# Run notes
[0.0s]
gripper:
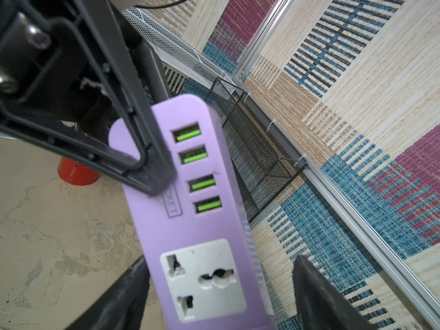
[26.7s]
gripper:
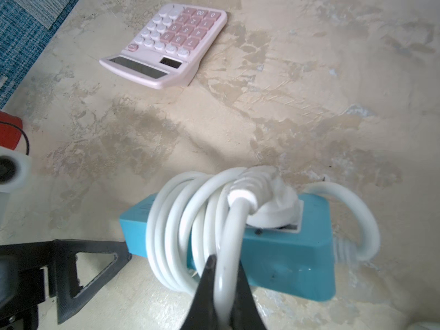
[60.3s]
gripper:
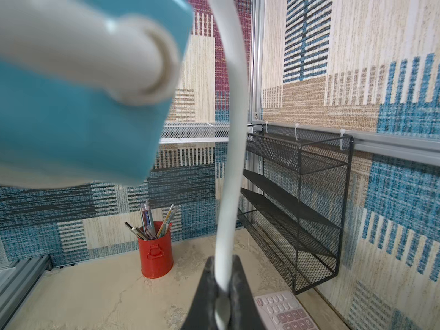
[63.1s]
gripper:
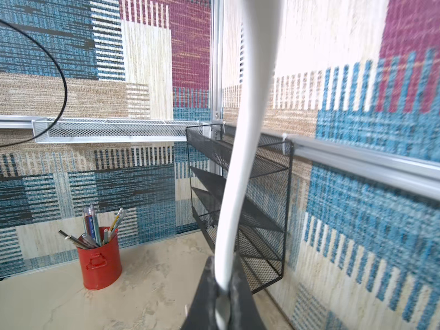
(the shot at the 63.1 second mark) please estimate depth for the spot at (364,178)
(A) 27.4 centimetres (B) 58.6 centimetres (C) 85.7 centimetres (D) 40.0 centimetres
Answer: (A)
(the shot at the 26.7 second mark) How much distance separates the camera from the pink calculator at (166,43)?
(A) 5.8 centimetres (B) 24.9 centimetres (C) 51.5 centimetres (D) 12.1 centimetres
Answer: (B)
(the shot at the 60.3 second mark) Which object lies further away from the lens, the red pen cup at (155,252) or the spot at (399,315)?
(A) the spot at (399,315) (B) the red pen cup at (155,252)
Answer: (B)
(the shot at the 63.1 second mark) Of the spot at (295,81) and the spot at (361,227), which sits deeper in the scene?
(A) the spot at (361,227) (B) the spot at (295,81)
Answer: (B)
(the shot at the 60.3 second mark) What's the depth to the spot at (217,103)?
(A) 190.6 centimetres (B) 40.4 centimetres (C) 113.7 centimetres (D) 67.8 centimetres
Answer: (D)
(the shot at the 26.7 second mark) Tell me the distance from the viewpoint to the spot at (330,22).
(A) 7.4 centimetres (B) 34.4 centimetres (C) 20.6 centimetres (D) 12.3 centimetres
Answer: (C)
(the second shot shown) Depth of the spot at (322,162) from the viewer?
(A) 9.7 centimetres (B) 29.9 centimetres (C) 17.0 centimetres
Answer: (C)
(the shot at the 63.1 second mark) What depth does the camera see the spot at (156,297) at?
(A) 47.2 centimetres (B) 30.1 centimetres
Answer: (A)
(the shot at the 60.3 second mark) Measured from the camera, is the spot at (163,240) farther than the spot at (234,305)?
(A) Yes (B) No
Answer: (A)
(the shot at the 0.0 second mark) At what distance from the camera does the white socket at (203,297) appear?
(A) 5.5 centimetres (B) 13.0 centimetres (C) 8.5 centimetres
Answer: (C)
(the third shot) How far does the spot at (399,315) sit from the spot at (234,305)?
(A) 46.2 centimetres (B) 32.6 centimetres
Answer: (A)
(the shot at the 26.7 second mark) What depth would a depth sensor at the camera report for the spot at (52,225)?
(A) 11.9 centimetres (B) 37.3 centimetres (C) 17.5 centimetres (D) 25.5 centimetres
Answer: (D)
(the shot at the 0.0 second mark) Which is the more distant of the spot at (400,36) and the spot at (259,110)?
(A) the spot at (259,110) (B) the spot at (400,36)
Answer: (A)
